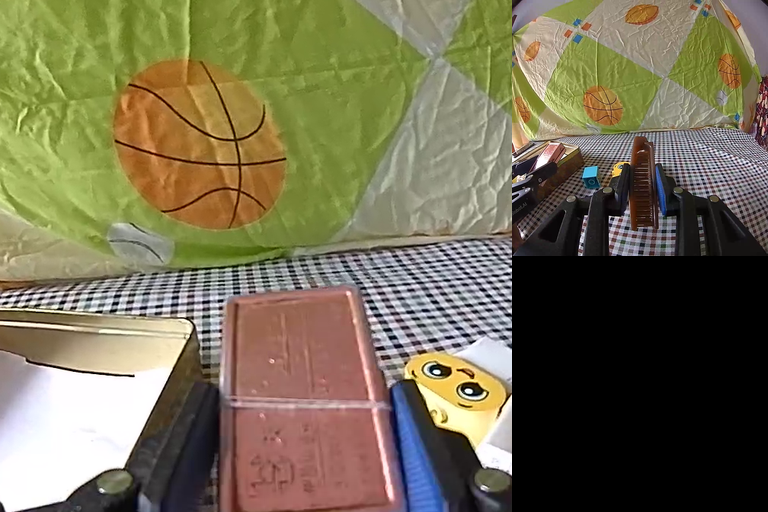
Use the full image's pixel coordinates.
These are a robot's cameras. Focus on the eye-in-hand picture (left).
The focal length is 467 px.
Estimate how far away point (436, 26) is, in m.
0.416
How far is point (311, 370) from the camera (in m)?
0.119
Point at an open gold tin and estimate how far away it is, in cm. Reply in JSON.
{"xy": [88, 322], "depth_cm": 27.8}
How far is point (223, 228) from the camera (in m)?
0.437
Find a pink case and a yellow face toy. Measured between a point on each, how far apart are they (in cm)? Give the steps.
Pink case: at (306, 409), depth ≈ 11.0 cm
Yellow face toy: at (458, 398), depth ≈ 22.6 cm
Offset across the image ≈ 8.6 cm
Depth offset = 22.6 − 11.0 = 11.6 cm
Total distance = √(offset across the image² + depth offset²) = √(8.6² + 11.6²) = 14.4 cm
